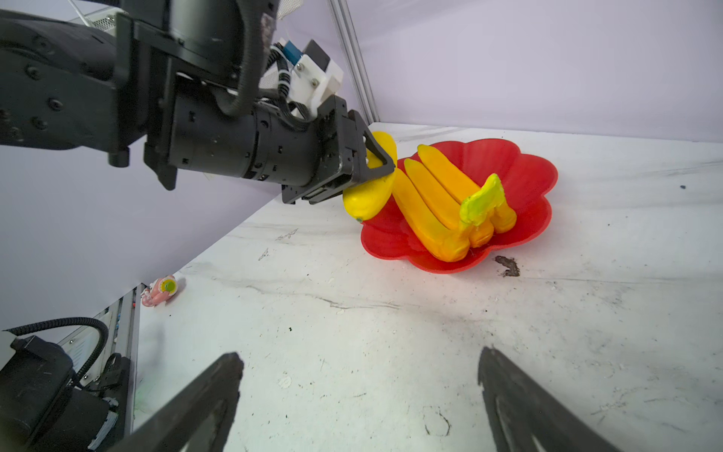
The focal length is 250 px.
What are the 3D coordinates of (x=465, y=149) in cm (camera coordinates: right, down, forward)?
(17.3, -10.2, 40.3)

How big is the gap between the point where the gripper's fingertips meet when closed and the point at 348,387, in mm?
196

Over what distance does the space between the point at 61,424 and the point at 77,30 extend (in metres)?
0.370

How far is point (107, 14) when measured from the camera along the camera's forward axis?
411 mm

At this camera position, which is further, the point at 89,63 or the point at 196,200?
the point at 196,200

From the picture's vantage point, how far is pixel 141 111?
0.152 m

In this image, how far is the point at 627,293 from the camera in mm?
227

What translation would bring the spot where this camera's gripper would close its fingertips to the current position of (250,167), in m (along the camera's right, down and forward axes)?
(-0.077, -0.086, 0.093)

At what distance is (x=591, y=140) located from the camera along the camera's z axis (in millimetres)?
378

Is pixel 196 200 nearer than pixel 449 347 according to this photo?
No

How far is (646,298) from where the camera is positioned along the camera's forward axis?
0.721 feet

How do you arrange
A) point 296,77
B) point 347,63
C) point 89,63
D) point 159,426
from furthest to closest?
point 347,63
point 296,77
point 89,63
point 159,426

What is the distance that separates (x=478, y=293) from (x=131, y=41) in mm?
332

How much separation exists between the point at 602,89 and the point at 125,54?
55.0 cm

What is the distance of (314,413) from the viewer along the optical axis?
0.823ft

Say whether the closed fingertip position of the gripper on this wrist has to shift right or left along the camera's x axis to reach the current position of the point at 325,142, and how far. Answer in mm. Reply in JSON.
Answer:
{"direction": "left", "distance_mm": 25}

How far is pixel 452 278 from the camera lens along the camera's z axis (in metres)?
0.301

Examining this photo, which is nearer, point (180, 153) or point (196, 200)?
point (180, 153)

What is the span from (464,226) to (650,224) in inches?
7.62

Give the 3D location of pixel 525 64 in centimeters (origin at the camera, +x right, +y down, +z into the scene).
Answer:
(28.5, -24.4, 42.9)

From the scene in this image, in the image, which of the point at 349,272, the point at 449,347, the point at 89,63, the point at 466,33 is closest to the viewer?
the point at 89,63

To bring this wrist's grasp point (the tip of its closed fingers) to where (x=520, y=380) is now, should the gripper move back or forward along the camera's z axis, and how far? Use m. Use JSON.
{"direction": "back", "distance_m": 0.022}

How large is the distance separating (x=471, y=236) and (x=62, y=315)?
0.773m

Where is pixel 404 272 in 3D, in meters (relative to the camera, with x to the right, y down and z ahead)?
(0.062, 0.067, 0.332)

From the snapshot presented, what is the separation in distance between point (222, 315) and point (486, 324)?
0.373 metres

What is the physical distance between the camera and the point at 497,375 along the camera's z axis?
82mm

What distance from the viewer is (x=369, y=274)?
35.1cm
